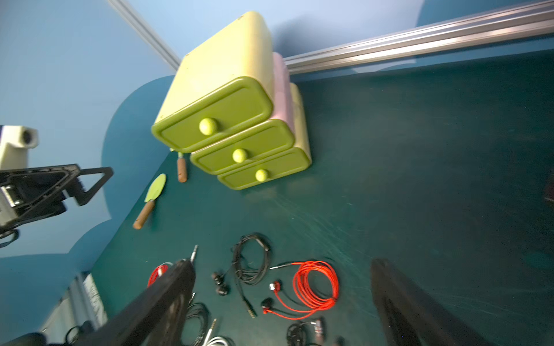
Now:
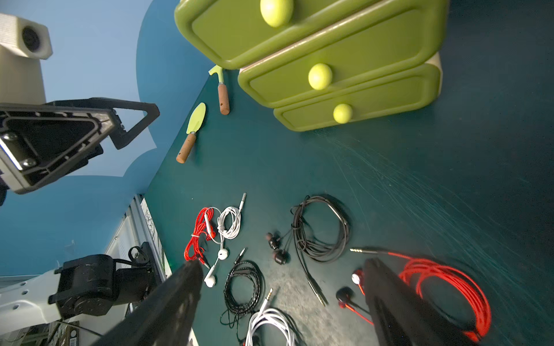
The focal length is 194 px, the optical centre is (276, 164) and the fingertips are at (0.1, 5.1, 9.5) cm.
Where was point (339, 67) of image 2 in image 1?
[250, 150]
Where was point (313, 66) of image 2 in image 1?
[235, 150]
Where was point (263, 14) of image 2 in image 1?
[201, 130]
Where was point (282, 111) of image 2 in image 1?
[224, 176]
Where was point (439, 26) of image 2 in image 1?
[289, 132]
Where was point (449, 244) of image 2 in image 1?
[322, 248]
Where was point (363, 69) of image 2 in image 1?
[264, 150]
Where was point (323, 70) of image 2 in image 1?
[241, 152]
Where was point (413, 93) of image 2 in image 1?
[297, 161]
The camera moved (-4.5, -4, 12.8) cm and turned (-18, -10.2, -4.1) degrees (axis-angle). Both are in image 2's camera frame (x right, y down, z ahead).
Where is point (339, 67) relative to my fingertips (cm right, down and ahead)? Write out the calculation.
Match in image 1: (250, 150)
Lens distortion: small
Corrected for the turn = (250, 150) rotated by (18, 10.2, 4.1) degrees = (288, 85)
Parallax in x = 288 - 339 = -51 px
Pixels from centre = 288 - 276 = 12 px
Depth = (focal length × move right - pixels from centre × move ahead) / parallax = (194 × (-4.5) - 12 × 12.8) / (-51) = (-873 - 153.6) / (-51) = -1026.6 / (-51) = 20.1 cm
Right of the camera ≈ 6.5 cm
Down from the camera ≈ -9.4 cm
Offset = (right, down, depth) - fingertips = (6.5, -9.4, 20.1) - (0.1, 5.1, 9.5) = (6.4, -14.5, 10.6) cm
Would closing now pinch that exact spot? no
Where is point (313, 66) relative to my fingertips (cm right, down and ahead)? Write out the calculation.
Match in image 1: (235, 150)
Lens distortion: small
Corrected for the turn = (235, 150) rotated by (18, 10.2, 4.1) degrees = (272, 84)
Parallax in x = 272 - 313 = -41 px
Pixels from centre = 272 - 276 = -4 px
Depth = (focal length × move right - pixels from centre × move ahead) / parallax = (194 × (-4.5) - (-4) × 12.8) / (-41) = (-873 - (-51.2)) / (-41) = -821.8 / (-41) = 20.0 cm
Right of the camera ≈ 3.8 cm
Down from the camera ≈ -9.5 cm
Offset = (right, down, depth) - fingertips = (3.8, -9.5, 20.0) - (0.1, 5.1, 9.5) = (3.7, -14.6, 10.5) cm
Would closing now pinch that exact spot? no
